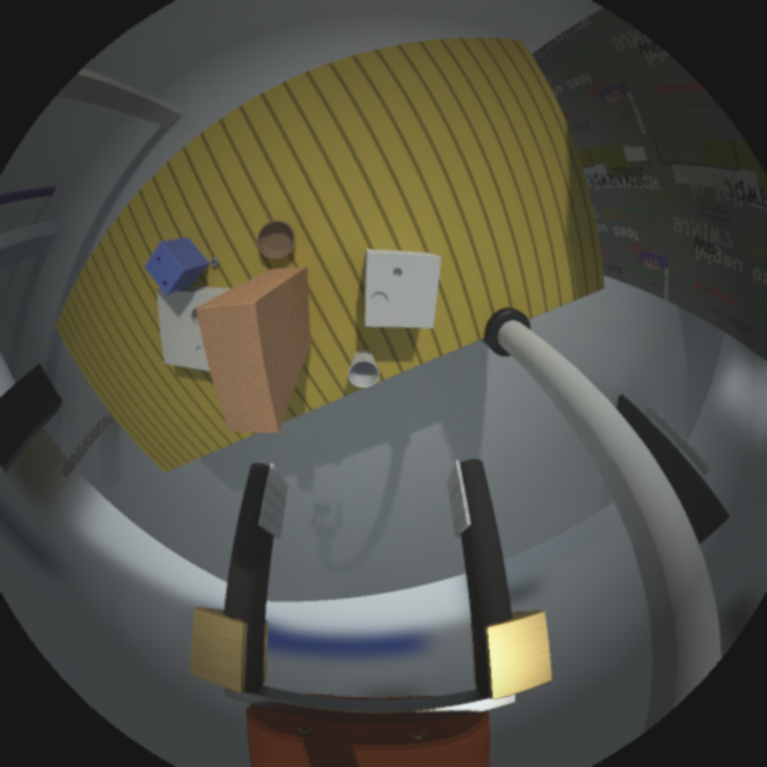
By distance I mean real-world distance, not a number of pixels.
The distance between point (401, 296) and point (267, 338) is 19 cm.
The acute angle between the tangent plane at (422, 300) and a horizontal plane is 0°.
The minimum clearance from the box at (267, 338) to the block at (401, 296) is 9 cm.
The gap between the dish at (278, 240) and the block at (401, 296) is 10 cm.
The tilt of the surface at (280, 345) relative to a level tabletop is 90°.
